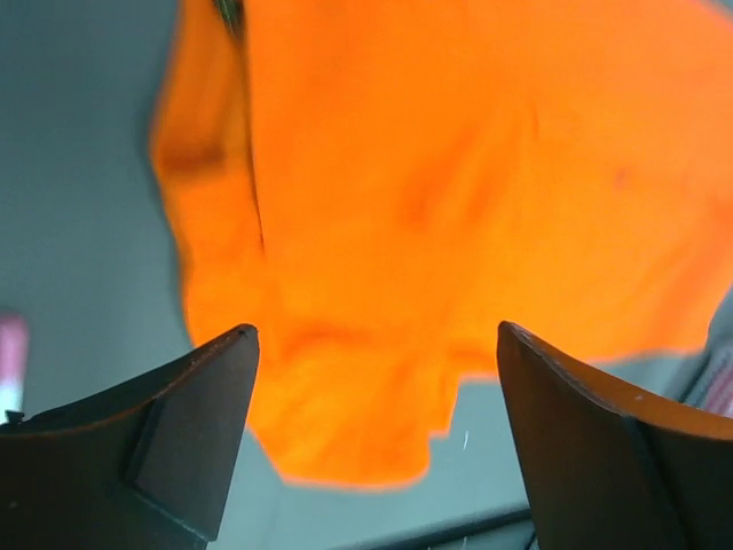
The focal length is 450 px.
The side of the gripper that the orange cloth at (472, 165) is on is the right.
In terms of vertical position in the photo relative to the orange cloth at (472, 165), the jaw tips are further down.
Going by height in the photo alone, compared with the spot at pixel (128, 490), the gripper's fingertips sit higher.
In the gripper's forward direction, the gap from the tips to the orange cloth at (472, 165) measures 0.147 m.
